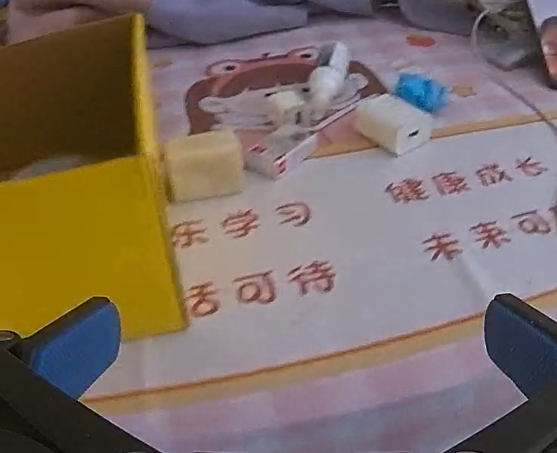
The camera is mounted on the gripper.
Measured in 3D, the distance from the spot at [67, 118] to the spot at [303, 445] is 313 mm.
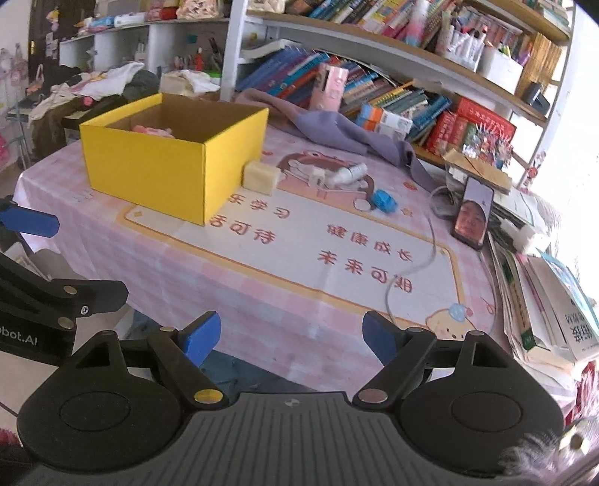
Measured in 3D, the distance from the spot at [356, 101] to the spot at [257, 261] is 635 mm.
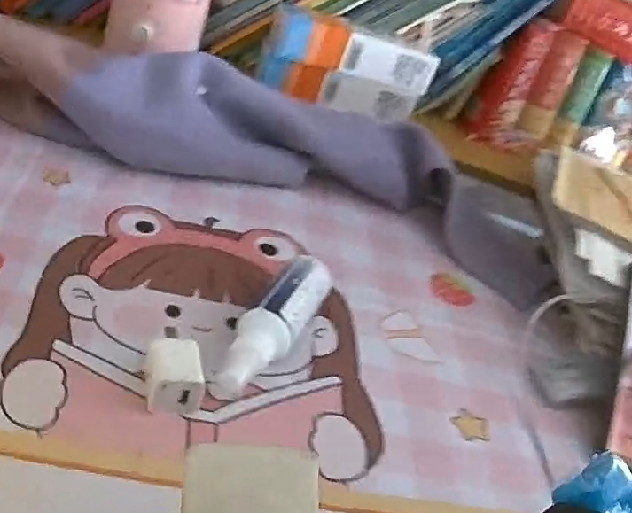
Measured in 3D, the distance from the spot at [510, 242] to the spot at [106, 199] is 341 mm.
